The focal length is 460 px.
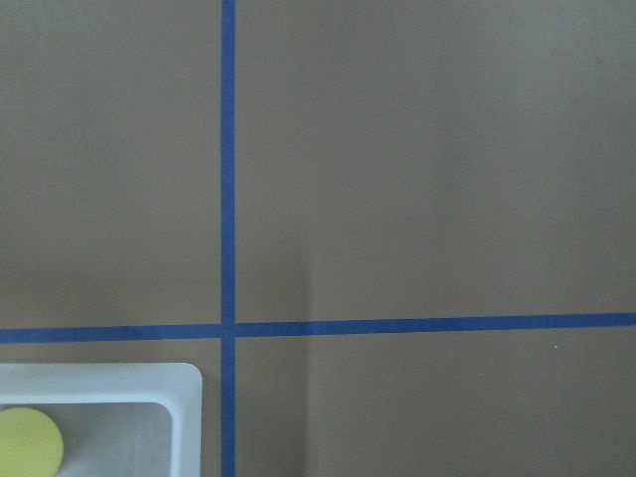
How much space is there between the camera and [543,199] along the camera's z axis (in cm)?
34.6

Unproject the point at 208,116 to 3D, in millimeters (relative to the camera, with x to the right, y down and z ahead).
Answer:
(-79, -89, 330)

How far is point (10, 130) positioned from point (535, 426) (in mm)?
431

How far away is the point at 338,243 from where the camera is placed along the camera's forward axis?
33.4 centimetres

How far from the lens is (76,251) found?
32.1 cm

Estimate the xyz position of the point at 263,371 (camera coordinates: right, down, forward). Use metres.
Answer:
(-0.039, 0.092, 0.327)

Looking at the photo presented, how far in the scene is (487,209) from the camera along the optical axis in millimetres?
343

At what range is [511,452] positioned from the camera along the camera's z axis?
0.338 m

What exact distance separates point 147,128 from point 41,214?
94mm

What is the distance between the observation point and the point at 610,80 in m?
0.353

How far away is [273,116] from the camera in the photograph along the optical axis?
1.094 feet

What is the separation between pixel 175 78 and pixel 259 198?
0.104 meters

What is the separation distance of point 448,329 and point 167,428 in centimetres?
21.1

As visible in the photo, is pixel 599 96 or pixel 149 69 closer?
pixel 149 69

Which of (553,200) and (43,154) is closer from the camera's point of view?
(43,154)

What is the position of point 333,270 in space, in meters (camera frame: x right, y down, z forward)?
(0.011, 0.021, 0.333)

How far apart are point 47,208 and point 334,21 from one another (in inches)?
9.59

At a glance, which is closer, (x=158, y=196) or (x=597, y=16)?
(x=158, y=196)

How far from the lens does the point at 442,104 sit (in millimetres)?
343

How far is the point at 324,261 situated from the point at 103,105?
19.1 centimetres

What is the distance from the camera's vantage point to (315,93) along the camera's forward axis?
1.102ft
